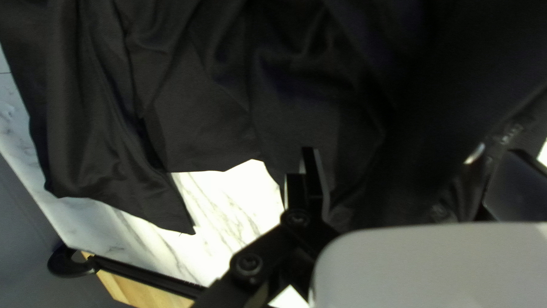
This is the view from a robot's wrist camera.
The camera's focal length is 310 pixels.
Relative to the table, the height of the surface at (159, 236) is 0.0 cm.
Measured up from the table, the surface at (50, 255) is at 1.9 cm.
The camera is 20.0 cm above the table.
